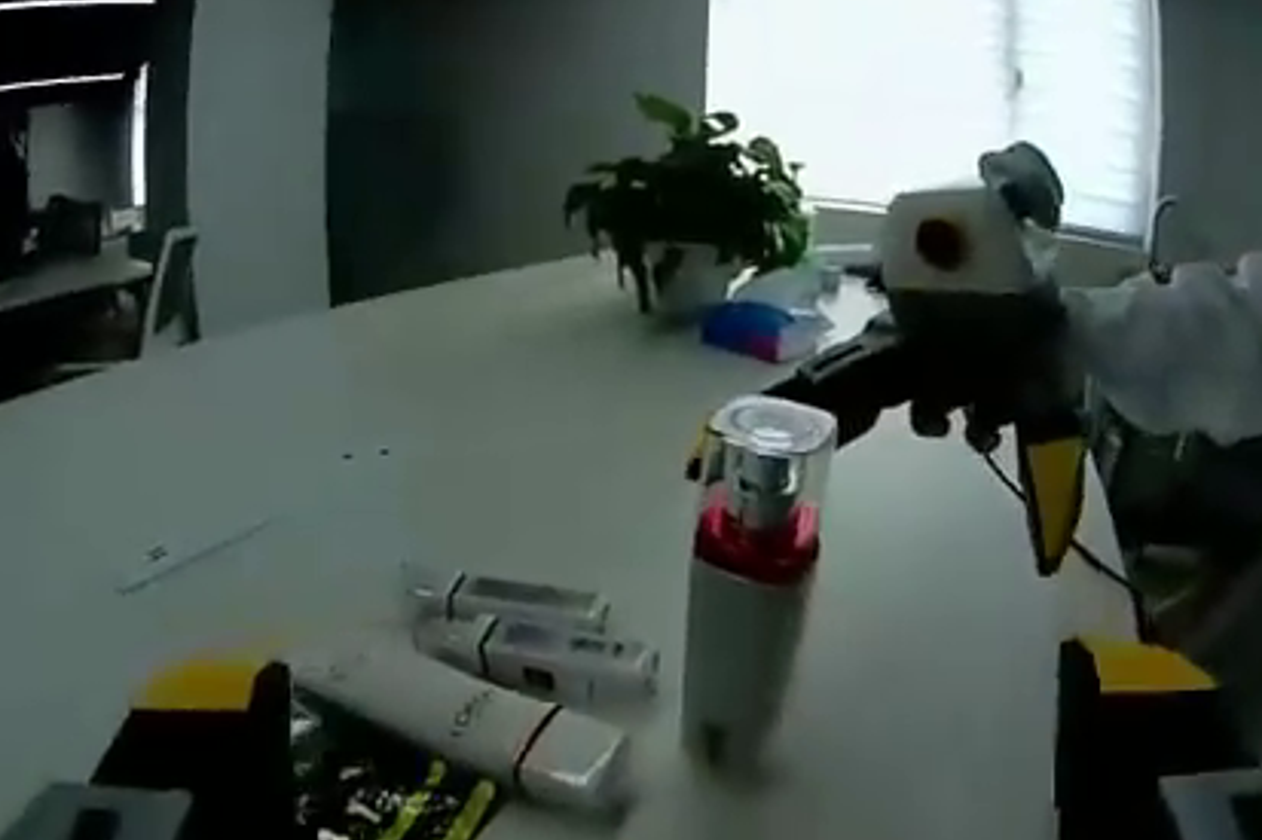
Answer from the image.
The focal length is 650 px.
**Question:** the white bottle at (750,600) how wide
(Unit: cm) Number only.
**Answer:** 4.1

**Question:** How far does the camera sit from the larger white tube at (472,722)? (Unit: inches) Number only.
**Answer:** 9.2

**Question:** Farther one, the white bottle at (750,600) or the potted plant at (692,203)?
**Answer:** potted plant

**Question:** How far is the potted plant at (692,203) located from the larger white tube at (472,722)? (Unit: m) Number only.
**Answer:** 0.849

